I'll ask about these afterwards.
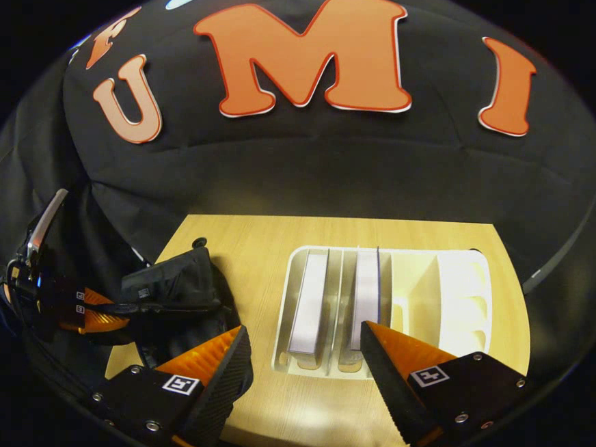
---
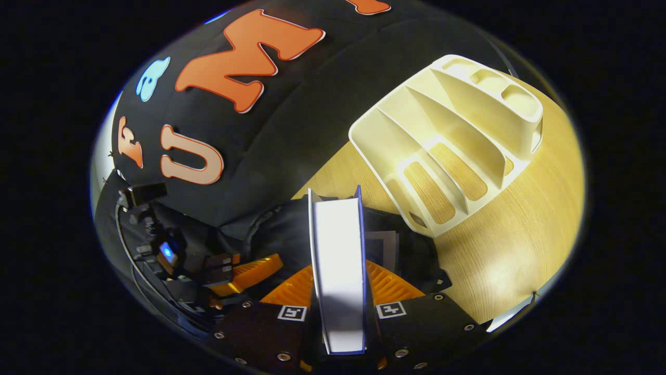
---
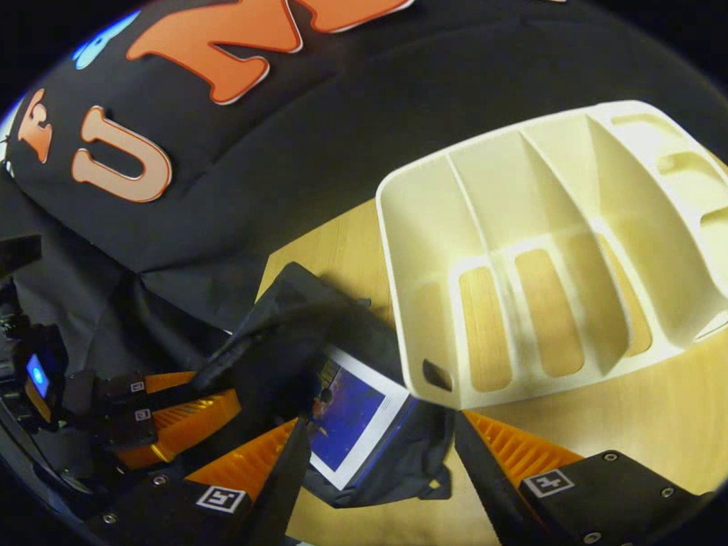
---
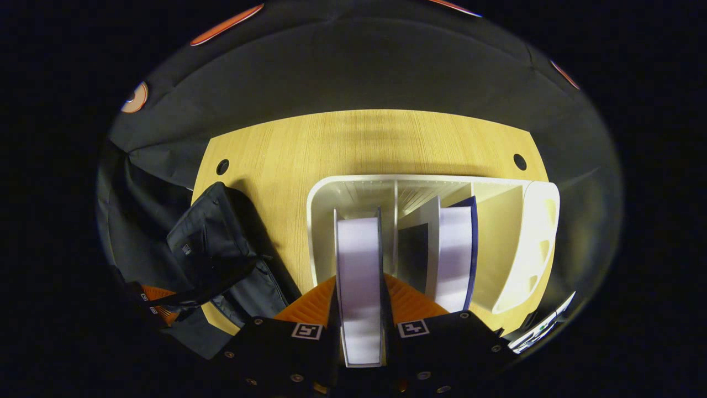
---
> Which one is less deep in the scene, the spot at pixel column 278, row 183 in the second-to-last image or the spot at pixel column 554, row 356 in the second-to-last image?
spot at pixel column 554, row 356 in the second-to-last image
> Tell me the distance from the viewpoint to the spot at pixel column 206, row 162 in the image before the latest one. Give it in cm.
47.3
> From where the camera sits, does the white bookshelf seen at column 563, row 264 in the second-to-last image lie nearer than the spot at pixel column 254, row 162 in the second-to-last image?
yes
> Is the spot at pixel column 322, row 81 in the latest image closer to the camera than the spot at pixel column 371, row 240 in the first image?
yes
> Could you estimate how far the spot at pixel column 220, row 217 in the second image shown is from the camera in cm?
76.6
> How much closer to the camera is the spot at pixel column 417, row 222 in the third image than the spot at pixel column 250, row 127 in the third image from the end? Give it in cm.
10.6
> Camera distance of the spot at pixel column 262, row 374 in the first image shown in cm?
33.8
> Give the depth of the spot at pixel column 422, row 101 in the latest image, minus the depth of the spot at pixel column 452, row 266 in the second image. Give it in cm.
9.7
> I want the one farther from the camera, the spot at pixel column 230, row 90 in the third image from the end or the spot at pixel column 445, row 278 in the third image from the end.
spot at pixel column 230, row 90 in the third image from the end
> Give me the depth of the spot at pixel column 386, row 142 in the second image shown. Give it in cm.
33.3
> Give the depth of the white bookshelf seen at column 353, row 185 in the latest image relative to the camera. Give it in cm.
17.1
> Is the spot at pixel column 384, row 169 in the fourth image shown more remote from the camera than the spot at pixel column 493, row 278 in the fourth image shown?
yes
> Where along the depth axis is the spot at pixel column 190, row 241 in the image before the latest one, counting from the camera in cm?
70.0
